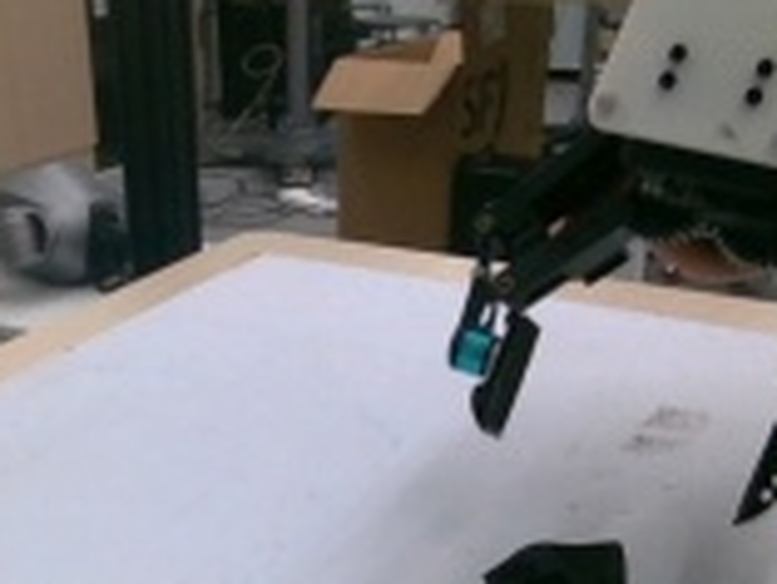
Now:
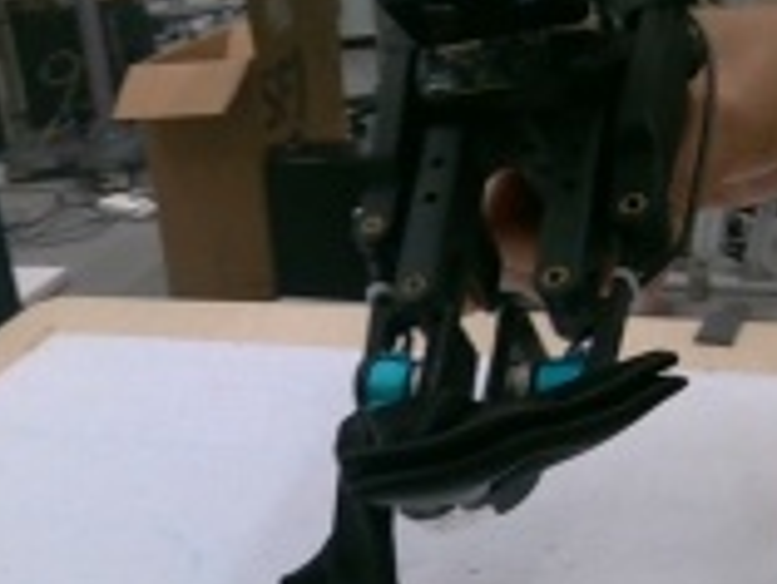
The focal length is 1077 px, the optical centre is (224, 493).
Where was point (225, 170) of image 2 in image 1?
[414, 172]
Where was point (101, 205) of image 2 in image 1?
[281, 196]
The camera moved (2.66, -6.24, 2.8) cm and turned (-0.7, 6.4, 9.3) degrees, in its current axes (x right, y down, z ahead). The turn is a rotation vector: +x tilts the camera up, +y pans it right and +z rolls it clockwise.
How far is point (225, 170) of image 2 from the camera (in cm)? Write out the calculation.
Same point in image 1: (414, 172)
Lens distortion: small
With the camera's turn undone = (414, 172) rotated by (0.7, -6.4, -9.3) degrees = (238, 144)
Disparity in y = 144 − 170 = -26 px
Pixels from centre = 144 − 493 = -349 px
Depth = (focal length × move down − pixels from centre × move ahead) ÷ disparity = (1077 × (-6.24) − (-349) × 2.8) ÷ (-26) = (-6720.48 − (-977.2)) ÷ (-26) = -5743.28 ÷ (-26) = 220.9 cm
